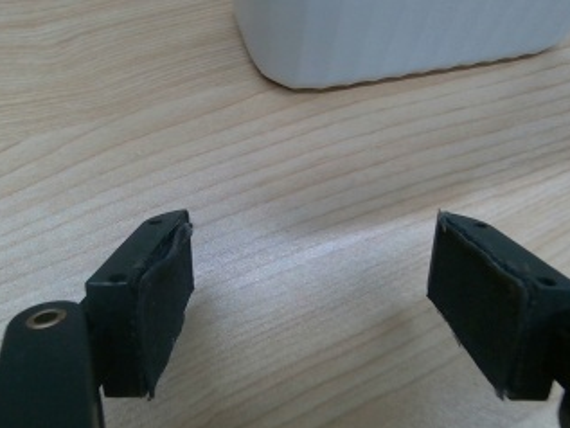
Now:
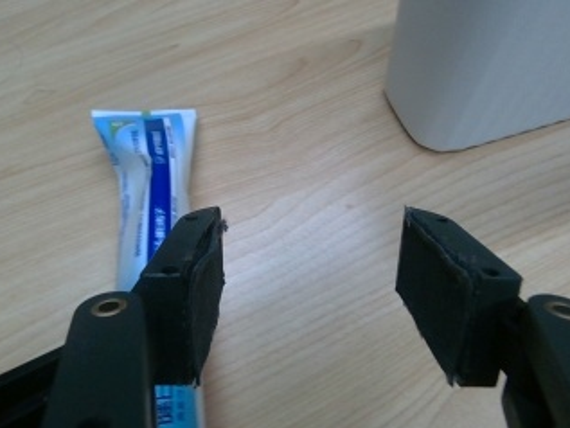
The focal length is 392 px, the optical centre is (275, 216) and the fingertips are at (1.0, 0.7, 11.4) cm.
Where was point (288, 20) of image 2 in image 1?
out of view
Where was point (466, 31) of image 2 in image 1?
out of view
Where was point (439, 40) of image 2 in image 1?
out of view
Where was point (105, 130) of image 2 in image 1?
out of view
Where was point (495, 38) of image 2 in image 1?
out of view
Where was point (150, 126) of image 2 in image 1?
out of view
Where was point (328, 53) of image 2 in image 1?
out of view
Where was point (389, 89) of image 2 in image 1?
[237, 9]
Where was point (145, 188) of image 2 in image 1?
out of view
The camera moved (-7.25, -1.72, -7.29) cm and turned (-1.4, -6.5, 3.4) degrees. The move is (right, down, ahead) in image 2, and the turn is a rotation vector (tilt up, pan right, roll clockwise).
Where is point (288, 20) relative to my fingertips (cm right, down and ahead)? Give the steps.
Match in image 1: out of view, so can't triangulate
Estimated depth ≈ 28.8 cm
Right of the camera = (x − centre x) × depth ÷ focal length = (288 − 275) × 28.8 ÷ 392 = 1.0 cm
Down from the camera = (y − centre y) × depth ÷ focal length = (20 − 216) × 28.8 ÷ 392 = -14.4 cm
Offset = (right, down, depth) − fingertips = (1.0, -14.4, 28.8) − (1.0, 0.7, 11.4) = (0.0, -15.1, 17.4) cm
If I closed now, would that point be between the fingertips? no
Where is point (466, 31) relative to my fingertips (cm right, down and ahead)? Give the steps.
Match in image 1: out of view, so can't triangulate
Estimated depth ≈ 15.4 cm
Right of the camera = (x − centre x) × depth ÷ focal length = (466 − 275) × 15.4 ÷ 392 = 7.5 cm
Down from the camera = (y − centre y) × depth ÷ focal length = (31 − 216) × 15.4 ÷ 392 = -7.3 cm
Offset = (right, down, depth) − fingertips = (7.5, -7.3, 15.4) − (1.0, 0.7, 11.4) = (6.5, -8.0, 4.0) cm
If I closed now, would that point be between the fingertips? no
